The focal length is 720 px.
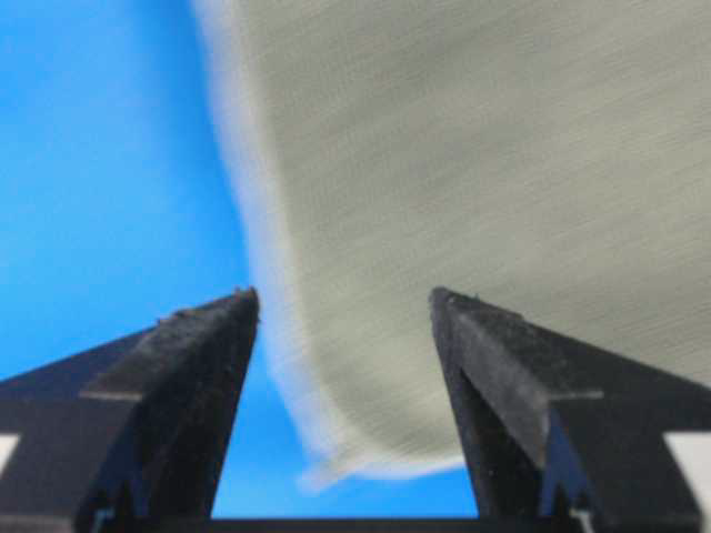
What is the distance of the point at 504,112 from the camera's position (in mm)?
236

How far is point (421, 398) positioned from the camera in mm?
255

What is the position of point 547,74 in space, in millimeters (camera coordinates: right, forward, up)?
(63, 233, 65)

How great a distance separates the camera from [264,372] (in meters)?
0.26

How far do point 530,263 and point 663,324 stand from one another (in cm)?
5.0

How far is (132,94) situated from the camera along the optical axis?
24.1 centimetres

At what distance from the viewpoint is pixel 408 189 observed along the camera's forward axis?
24.2 centimetres

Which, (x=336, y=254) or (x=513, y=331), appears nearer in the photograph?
(x=513, y=331)

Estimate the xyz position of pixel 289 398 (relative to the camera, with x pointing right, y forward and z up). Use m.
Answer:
(-0.022, 0.258, -0.043)

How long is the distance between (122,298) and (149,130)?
59 mm

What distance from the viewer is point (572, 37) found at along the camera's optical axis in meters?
0.23

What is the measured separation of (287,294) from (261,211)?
3.0 centimetres

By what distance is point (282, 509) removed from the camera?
0.27 meters

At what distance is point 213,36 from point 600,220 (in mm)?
142

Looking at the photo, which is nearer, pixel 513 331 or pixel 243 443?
pixel 513 331

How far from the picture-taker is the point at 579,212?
24.0 cm

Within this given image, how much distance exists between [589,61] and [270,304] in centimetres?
13.3

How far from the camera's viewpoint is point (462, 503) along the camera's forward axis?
263 millimetres

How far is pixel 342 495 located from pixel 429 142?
0.429 feet

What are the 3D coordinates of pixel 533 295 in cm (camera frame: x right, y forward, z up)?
(6.2, 24.6, -0.6)
